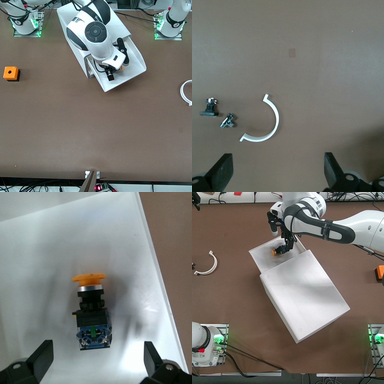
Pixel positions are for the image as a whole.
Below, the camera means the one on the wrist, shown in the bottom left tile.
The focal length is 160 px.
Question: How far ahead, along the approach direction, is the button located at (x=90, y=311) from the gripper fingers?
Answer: 0.6 centimetres.

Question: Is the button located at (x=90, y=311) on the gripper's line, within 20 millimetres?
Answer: No.

